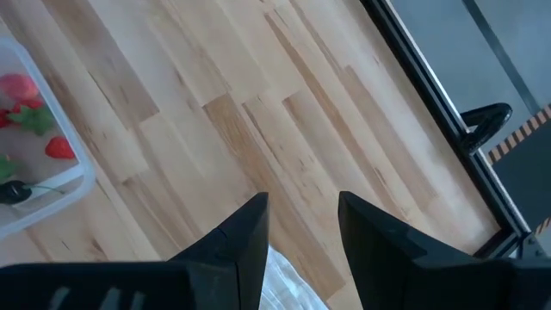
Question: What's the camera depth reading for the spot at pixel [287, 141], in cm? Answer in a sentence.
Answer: In camera coordinates, the spot at pixel [287, 141] has a depth of 36.5 centimetres.

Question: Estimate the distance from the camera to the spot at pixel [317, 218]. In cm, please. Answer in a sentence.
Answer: The distance between the camera and the spot at pixel [317, 218] comes out to 36.2 centimetres.

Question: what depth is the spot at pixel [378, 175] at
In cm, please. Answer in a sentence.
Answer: The range from the camera to the spot at pixel [378, 175] is 38.6 centimetres.

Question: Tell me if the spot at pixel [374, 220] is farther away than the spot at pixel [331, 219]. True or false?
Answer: false

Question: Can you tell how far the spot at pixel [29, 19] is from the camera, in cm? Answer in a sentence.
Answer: The range from the camera to the spot at pixel [29, 19] is 31.7 centimetres.

